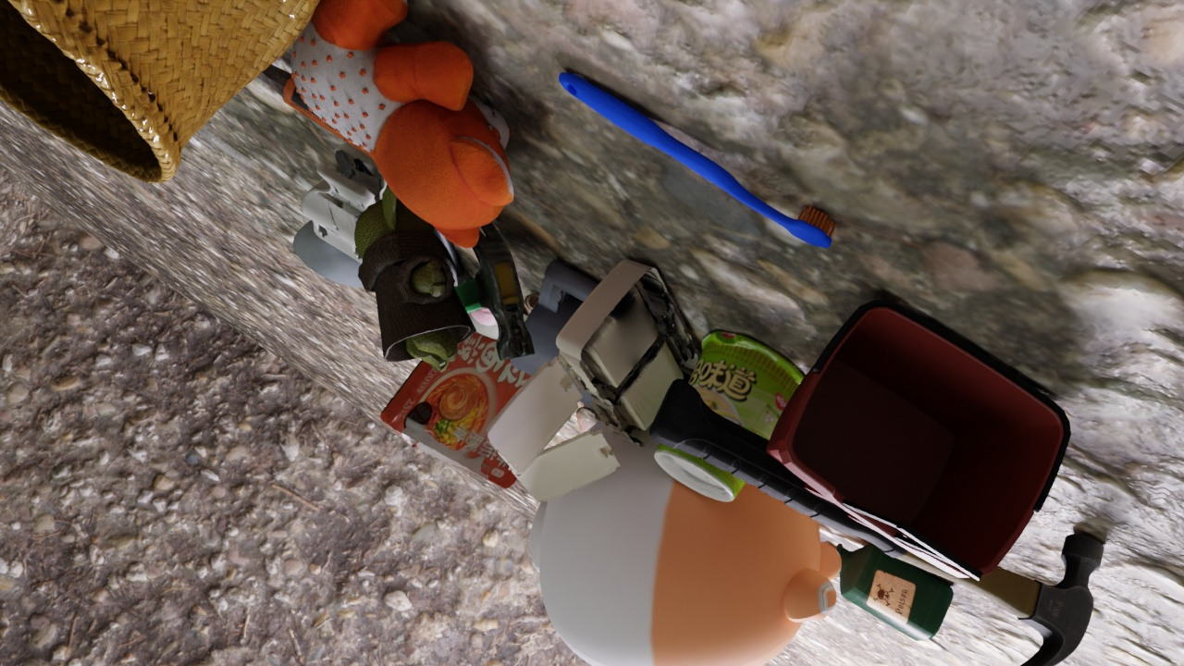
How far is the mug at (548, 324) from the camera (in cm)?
76.1
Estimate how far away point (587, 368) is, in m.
0.646
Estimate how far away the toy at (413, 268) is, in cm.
72.9
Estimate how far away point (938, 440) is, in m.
0.426
